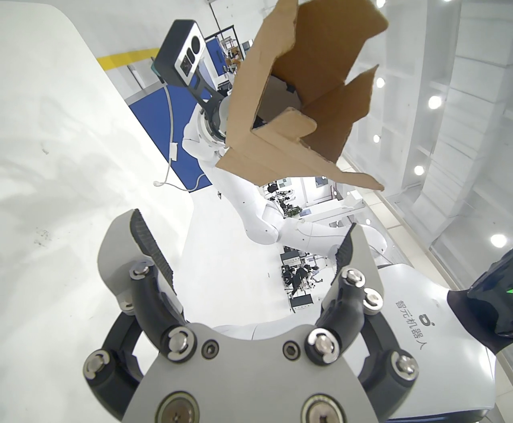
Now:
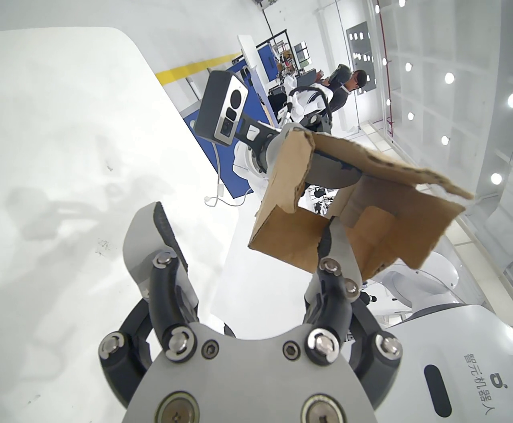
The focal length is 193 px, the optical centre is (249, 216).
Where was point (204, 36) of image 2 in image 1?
[147, 23]
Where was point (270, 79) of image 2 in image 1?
[218, 73]
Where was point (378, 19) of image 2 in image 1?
hidden
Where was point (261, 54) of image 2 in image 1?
[209, 47]
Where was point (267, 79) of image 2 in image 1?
[216, 73]
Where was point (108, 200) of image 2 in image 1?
[44, 185]
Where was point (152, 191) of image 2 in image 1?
[96, 177]
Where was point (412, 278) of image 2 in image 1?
hidden
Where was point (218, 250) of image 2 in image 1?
[174, 240]
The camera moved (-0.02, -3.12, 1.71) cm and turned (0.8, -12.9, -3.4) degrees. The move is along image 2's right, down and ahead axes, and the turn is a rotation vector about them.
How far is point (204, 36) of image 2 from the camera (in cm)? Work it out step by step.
Match in image 1: (147, 23)
Lens distortion: too large to triangulate
Depth ≈ 245.2 cm
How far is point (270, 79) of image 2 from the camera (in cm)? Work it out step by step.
Match in image 1: (218, 73)
Lens distortion: too large to triangulate
Depth ≈ 250.4 cm
